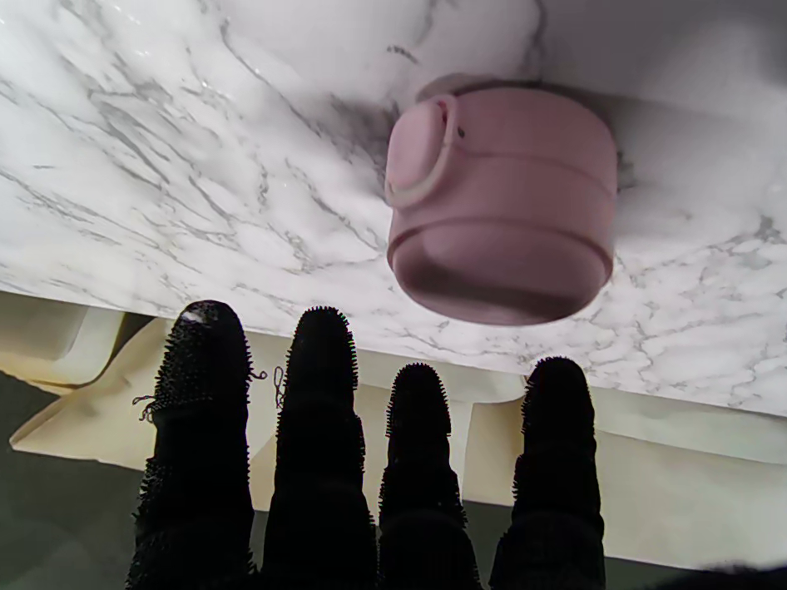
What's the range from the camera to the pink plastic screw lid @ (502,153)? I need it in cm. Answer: 10.8 centimeters.
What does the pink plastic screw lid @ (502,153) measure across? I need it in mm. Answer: Approximately 58 millimeters.
